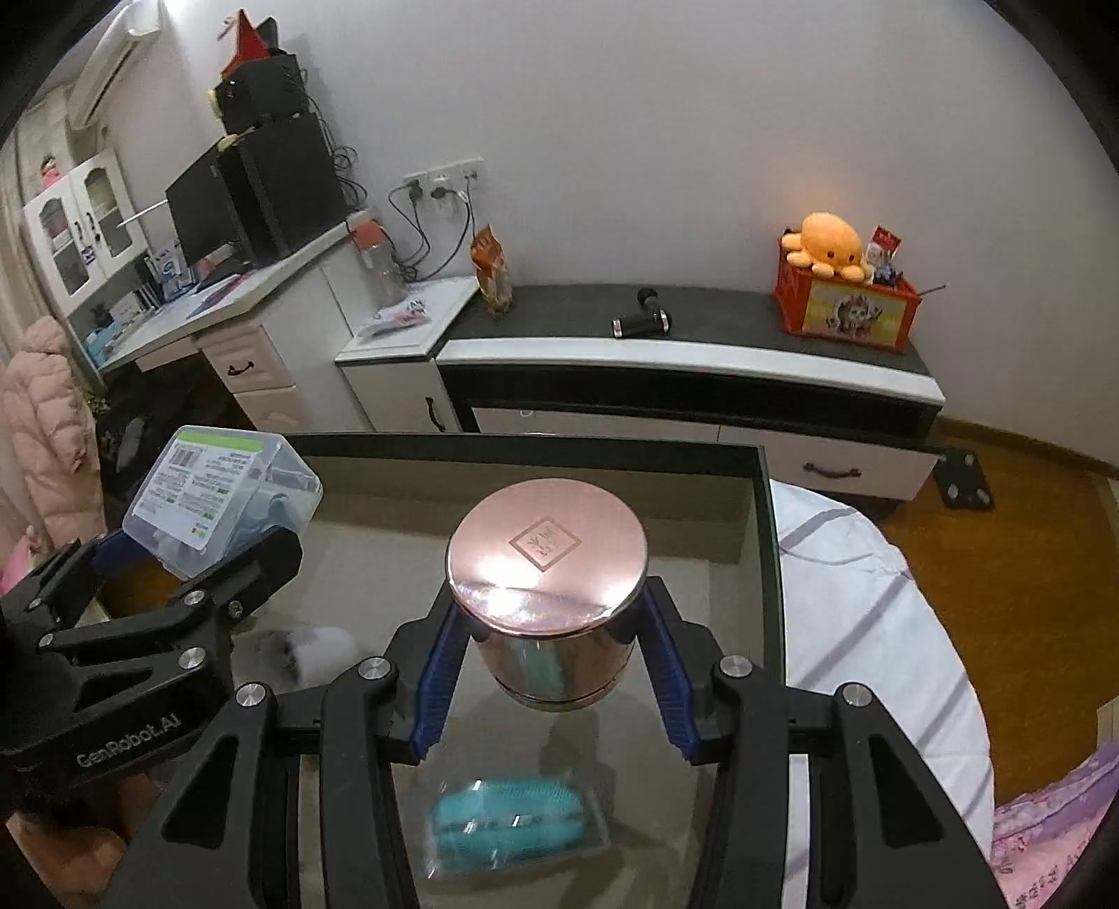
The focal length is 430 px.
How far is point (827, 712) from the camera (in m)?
0.06
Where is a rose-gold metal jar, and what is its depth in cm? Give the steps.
Pixel: (546, 600)
Edges: (446, 573), (634, 608)
Span in the image = sqrt((634 - 446)**2 + (608 - 573)**2) = 191 px
Actual span ~ 4.2 cm
Distance from the camera = focal length * actual span / span in the image = 430 * 4.2 / 191 = 9.5 cm
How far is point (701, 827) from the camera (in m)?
0.12
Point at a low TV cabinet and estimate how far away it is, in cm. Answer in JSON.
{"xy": [699, 349], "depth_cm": 82.1}
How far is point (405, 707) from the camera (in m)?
0.07
